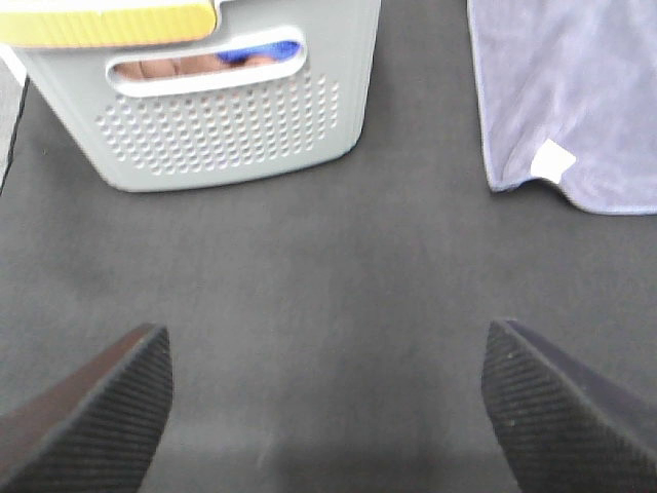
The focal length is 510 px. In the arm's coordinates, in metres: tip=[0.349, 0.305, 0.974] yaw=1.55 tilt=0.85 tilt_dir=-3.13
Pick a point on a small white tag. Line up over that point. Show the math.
Small white tag: at (552, 159)
Where the gripper would land: (329, 444)
Offset right in the image ~ 0.186 m
Offset up in the image ~ 0.220 m
Image right, in the arm's axes = (cos(yaw), sin(yaw)) = (cos(1.55), sin(1.55)) = (0.021, 1.000)
Image up, in the arm's axes = (-sin(yaw), cos(yaw)) = (-1.000, 0.021)
Move = offset right * image right + offset up * image up = 0.186 * (0.021, 1.000) + 0.220 * (-1.000, 0.021) = (-0.216, 0.191) m
Goal = tip + move = (0.349, 0.305) + (-0.216, 0.191) = (0.133, 0.496) m
Length of the move = sqrt((-0.216)**2 + 0.191**2) = 0.288 m
Already lined up (within 0.02 m)? 0.288 >= 0.02, so no
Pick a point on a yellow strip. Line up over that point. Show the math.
Yellow strip: at (162, 25)
Where the gripper would land: (329, 444)
Offset right in the image ~ -0.089 m
Offset up in the image ~ 0.191 m
Image right, in the arm's axes = (cos(yaw), sin(yaw)) = (cos(1.55), sin(1.55)) = (0.021, 1.000)
Image up, in the arm's axes = (-sin(yaw), cos(yaw)) = (-1.000, 0.021)
Move = offset right * image right + offset up * image up = -0.089 * (0.021, 1.000) + 0.191 * (-1.000, 0.021) = (-0.193, -0.085) m
Goal = tip + move = (0.349, 0.305) + (-0.193, -0.085) = (0.156, 0.220) m
Length of the move = sqrt((-0.193)**2 + (-0.085)**2) = 0.211 m
Already lined up (within 0.02 m)? 0.211 >= 0.02, so no
